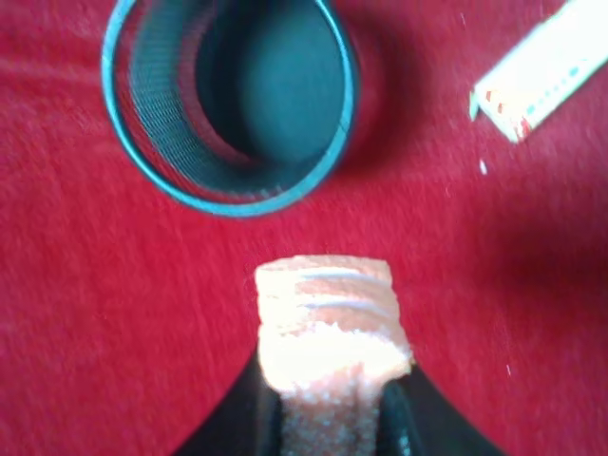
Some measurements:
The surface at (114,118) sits 20.4 centimeters from the camera.
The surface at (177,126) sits 25.0 centimeters from the camera.
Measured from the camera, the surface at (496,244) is 30.0 centimeters away.
